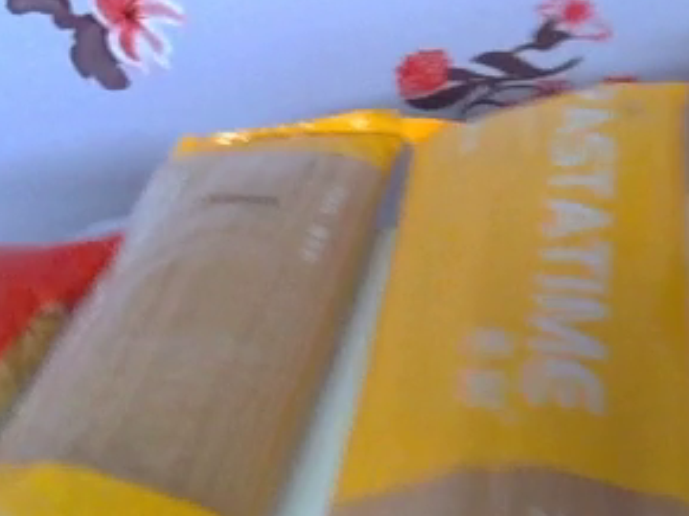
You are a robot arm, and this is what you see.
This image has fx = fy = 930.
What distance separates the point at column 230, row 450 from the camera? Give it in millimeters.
Approximately 223 millimeters
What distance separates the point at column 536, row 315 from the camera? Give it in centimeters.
Approximately 20.9 centimeters
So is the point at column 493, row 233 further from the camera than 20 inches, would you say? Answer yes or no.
No
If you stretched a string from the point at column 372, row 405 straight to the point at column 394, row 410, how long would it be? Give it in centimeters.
Approximately 1.0 centimeters
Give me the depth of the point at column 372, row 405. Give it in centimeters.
Approximately 21.9 centimeters
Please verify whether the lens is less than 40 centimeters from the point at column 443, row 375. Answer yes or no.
Yes
